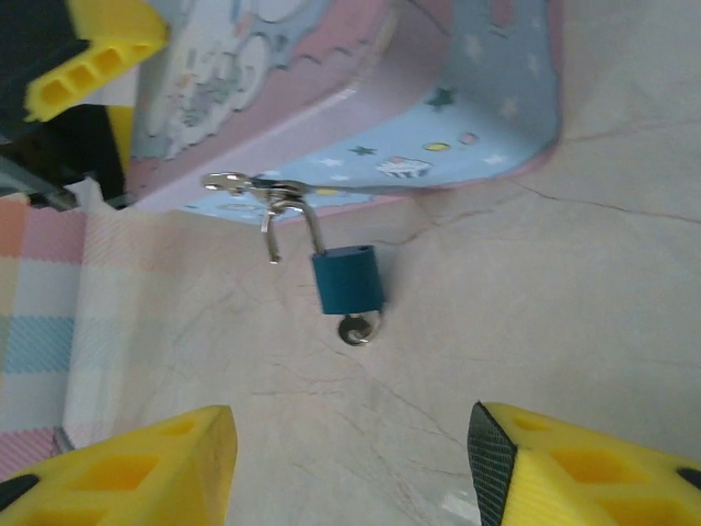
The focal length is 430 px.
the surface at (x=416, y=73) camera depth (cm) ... 8.5
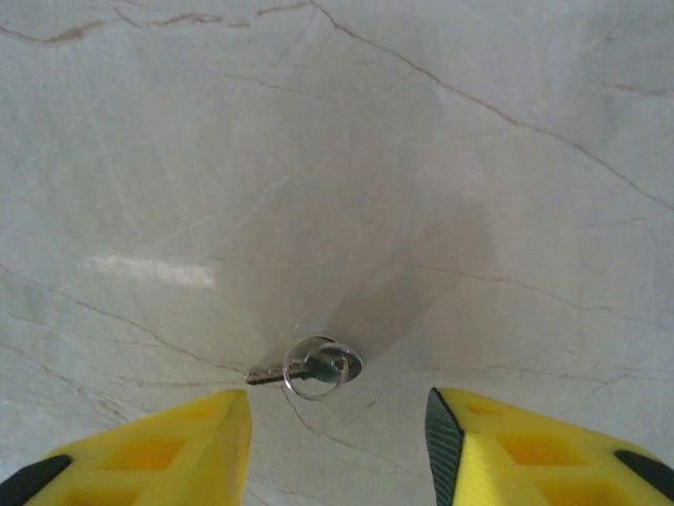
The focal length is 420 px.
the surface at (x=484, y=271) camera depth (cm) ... 9.2
